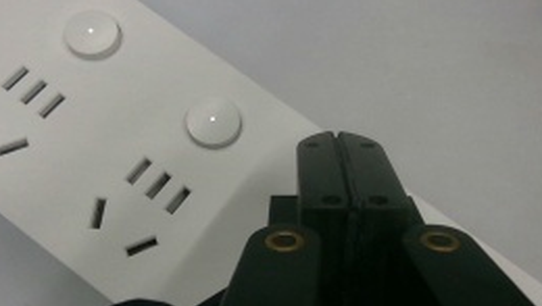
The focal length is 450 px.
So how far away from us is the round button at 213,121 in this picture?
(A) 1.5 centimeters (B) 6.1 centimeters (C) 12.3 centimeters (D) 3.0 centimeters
(C)
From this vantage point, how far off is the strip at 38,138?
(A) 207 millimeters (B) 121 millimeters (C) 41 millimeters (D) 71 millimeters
(B)
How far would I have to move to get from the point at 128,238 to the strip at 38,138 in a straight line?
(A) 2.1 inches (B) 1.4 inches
(B)
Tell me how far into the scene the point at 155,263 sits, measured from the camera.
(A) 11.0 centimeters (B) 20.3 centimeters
(A)
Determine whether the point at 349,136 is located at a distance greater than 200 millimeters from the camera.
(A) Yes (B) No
(B)
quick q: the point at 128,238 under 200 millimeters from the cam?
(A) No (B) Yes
(B)
